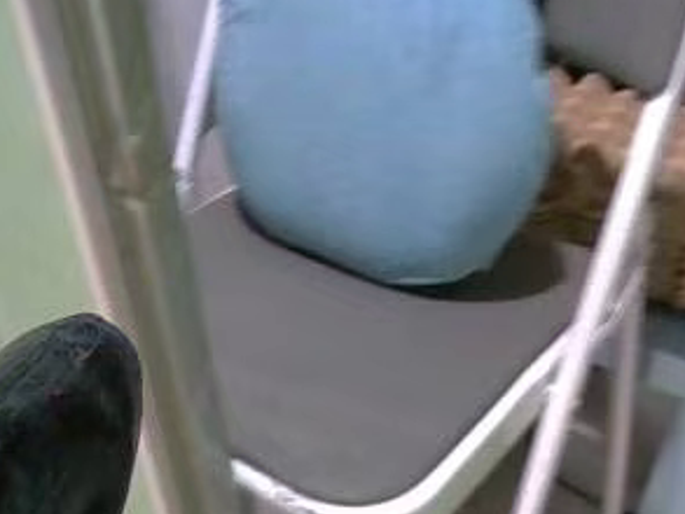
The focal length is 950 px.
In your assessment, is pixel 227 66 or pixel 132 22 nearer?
pixel 132 22

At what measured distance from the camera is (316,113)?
0.73 m

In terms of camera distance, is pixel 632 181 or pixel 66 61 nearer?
pixel 66 61

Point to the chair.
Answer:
[386, 370]

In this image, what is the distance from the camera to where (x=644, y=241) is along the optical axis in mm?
723

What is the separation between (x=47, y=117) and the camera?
1.335 feet

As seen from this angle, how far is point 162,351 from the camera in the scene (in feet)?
1.55

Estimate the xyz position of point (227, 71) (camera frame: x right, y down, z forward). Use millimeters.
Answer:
(-94, -151, 779)

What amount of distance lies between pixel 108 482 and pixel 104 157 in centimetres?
33.5

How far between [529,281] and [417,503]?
0.24 metres

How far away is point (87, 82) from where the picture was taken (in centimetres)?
39.1

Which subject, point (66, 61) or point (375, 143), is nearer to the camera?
point (66, 61)

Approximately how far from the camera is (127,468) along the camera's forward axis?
0.10m

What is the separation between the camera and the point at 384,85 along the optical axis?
687 mm

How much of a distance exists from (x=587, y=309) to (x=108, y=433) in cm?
61.1

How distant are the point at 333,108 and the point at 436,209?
0.362ft

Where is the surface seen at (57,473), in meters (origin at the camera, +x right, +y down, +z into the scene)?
(-0.024, 0.018, 0.078)

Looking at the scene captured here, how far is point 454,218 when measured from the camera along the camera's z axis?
693mm
